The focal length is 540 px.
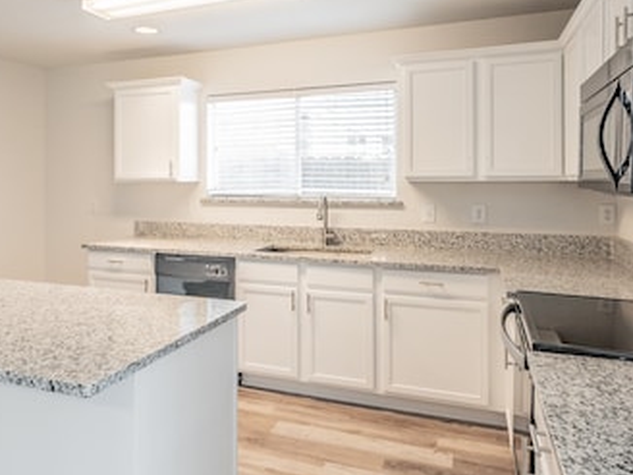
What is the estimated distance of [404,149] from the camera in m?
3.35

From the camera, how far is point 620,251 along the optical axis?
3147 mm

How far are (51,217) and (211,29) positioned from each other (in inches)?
94.6

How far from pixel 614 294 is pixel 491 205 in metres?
1.28

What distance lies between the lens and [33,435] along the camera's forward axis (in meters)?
1.48

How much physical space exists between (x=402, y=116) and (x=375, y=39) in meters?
0.71

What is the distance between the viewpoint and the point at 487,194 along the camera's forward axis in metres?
3.52

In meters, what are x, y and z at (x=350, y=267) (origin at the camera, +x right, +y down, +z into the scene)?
(0.18, 0.16, 3.21)

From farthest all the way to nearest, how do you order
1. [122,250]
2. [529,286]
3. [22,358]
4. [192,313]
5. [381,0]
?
1. [122,250]
2. [381,0]
3. [529,286]
4. [192,313]
5. [22,358]

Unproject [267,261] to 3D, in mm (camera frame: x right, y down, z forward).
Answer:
(-318, 139, 3370)

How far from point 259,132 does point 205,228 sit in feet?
2.83

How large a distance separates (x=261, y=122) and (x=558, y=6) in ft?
6.74

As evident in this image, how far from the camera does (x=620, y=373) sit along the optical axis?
4.60 ft

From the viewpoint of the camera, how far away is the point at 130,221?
173 inches

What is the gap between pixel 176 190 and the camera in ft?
13.9

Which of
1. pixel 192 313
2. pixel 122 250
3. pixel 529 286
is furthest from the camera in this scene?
pixel 122 250

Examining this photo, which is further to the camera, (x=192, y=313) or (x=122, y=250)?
(x=122, y=250)

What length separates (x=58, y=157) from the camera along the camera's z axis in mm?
4590

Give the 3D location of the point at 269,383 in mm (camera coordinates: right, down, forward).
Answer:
(-321, 921, 3574)

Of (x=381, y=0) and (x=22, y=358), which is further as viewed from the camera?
(x=381, y=0)

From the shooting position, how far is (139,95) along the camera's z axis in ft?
12.9

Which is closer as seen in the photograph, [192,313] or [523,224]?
[192,313]

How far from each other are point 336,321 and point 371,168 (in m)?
1.13
